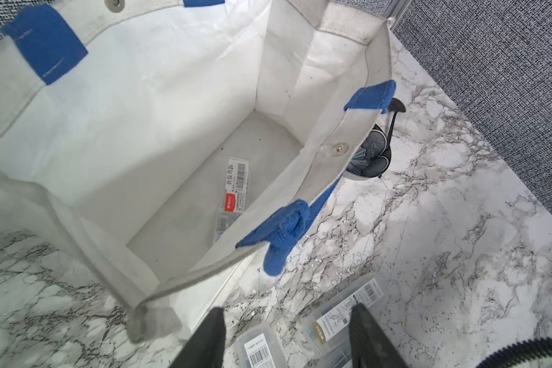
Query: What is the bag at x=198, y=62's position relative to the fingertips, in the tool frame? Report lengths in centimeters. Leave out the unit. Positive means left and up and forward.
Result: 9.3, 5.7, 24.6
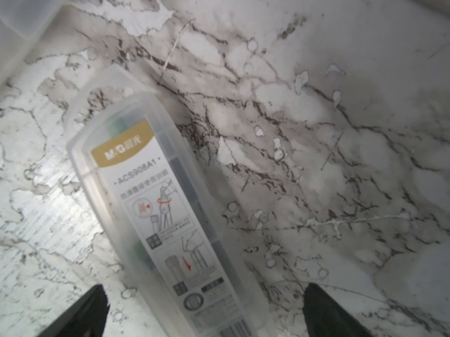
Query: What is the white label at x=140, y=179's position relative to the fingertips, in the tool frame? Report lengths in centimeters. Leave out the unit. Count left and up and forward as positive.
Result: 2.6, 4.9, 1.2
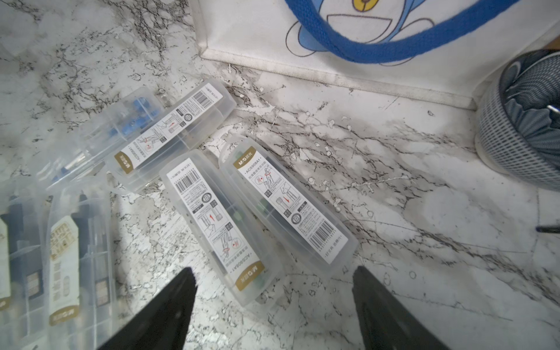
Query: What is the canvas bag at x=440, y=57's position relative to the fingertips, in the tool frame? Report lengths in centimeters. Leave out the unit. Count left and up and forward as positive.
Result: -15.5, 9.4, 14.5
